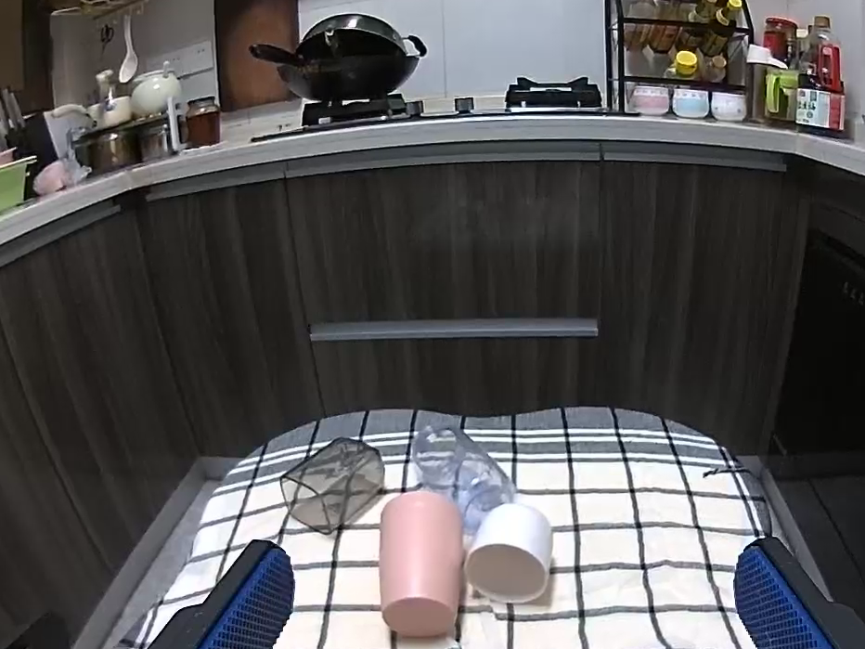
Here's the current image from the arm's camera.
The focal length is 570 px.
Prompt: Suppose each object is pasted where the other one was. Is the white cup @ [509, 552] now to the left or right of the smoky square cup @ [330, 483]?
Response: left

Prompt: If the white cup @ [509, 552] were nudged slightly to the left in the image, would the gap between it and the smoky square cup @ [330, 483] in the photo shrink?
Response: yes

